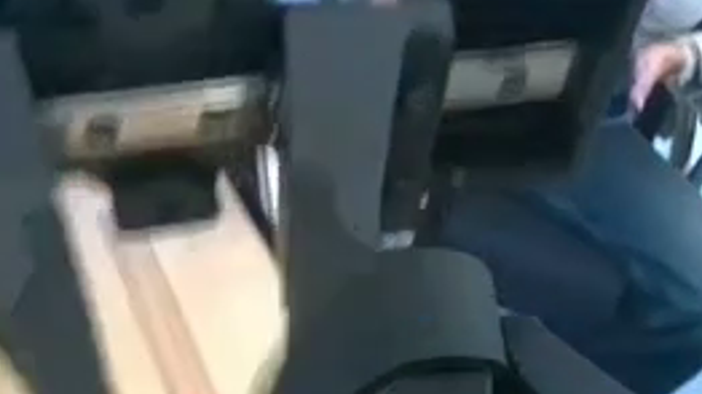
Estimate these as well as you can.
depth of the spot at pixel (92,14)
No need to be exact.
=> 6 in
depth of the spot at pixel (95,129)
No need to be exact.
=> 6 in
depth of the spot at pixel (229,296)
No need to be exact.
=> 20 in
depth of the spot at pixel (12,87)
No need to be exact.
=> 5 in
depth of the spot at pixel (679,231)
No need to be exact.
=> 43 in
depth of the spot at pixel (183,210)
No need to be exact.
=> 7 in
